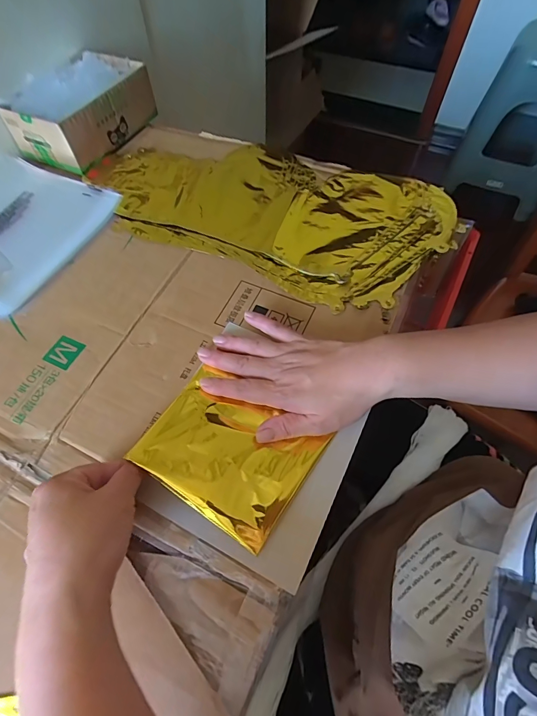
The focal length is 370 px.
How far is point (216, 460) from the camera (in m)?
0.304
